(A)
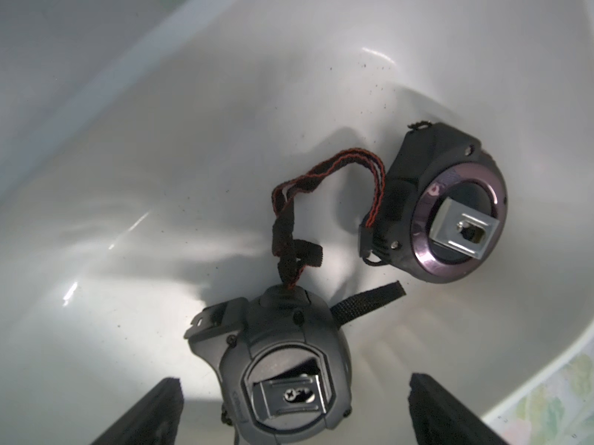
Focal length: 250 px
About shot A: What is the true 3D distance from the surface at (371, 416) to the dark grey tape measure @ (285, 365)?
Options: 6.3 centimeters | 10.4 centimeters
6.3 centimeters
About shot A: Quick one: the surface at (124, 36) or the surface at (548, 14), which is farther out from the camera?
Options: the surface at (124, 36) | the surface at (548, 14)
the surface at (124, 36)
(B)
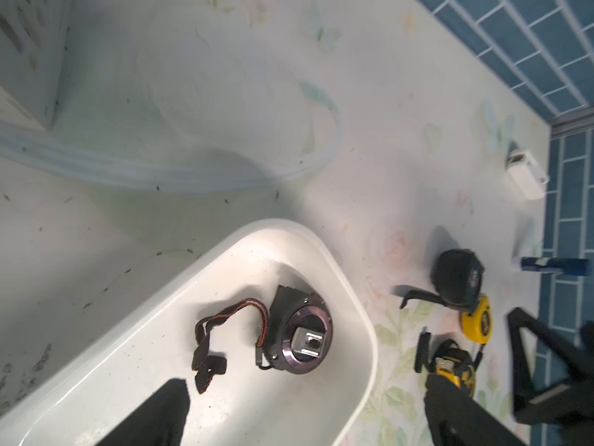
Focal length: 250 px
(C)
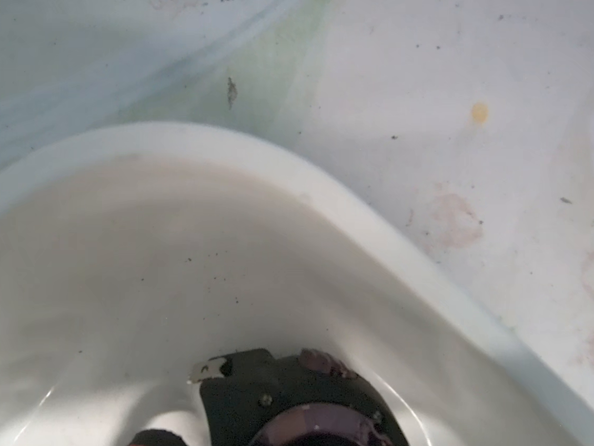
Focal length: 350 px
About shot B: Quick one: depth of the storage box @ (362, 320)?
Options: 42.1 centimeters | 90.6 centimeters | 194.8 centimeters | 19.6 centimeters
19.6 centimeters
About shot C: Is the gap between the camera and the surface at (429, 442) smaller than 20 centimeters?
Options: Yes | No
Yes
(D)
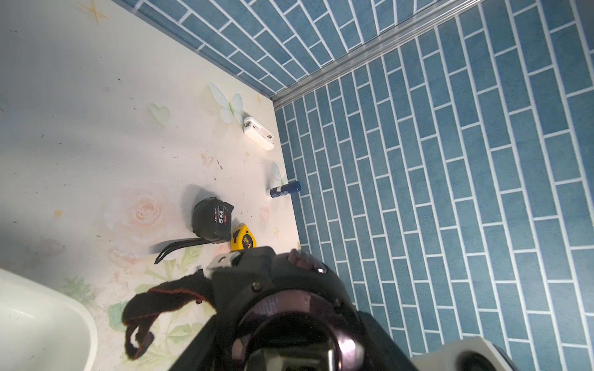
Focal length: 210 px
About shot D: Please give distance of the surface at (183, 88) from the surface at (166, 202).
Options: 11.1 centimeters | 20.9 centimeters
20.9 centimeters
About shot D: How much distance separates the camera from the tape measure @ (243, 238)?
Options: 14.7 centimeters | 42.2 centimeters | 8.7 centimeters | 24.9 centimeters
42.2 centimeters
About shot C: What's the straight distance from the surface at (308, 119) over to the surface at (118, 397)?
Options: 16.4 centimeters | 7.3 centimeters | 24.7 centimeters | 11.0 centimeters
11.0 centimeters
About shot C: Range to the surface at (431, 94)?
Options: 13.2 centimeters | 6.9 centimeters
13.2 centimeters
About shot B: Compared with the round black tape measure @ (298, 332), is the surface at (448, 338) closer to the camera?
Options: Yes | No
No
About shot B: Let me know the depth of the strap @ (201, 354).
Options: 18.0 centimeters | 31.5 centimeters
18.0 centimeters
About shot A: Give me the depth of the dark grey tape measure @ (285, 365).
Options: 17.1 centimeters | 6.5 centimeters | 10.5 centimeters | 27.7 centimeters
10.5 centimeters
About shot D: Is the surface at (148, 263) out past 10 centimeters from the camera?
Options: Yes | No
Yes
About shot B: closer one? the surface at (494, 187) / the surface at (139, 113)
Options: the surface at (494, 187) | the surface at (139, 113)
the surface at (139, 113)
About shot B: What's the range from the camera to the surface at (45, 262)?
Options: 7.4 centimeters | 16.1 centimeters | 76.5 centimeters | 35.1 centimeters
16.1 centimeters
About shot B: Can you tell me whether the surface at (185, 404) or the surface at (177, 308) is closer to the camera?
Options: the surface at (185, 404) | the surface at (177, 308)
the surface at (185, 404)
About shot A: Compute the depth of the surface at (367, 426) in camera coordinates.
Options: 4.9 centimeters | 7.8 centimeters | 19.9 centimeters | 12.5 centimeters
12.5 centimeters
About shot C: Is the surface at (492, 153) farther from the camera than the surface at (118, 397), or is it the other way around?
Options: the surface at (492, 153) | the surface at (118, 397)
the surface at (492, 153)
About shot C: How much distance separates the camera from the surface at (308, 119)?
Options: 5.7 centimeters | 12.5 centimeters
12.5 centimeters
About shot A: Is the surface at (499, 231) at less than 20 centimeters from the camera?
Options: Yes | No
Yes
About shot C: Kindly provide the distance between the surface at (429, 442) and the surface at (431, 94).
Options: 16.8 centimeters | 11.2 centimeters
11.2 centimeters
